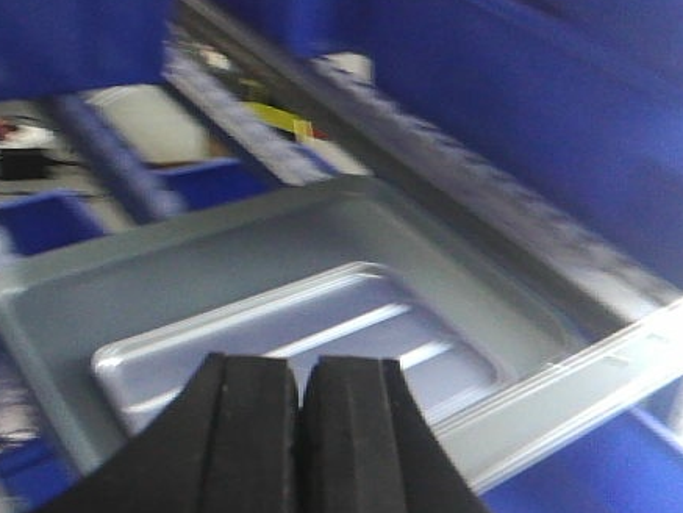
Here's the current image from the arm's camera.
> Is the point at (463,47) in front of the point at (268,318), as seen from the camera?
A. No B. Yes
A. No
> Is the point at (63,121) in front of the point at (327,501), as seen from the camera?
A. Yes B. No
B. No
> Is the point at (483,202) in front of the point at (199,11), as seen from the camera?
A. No B. Yes
B. Yes
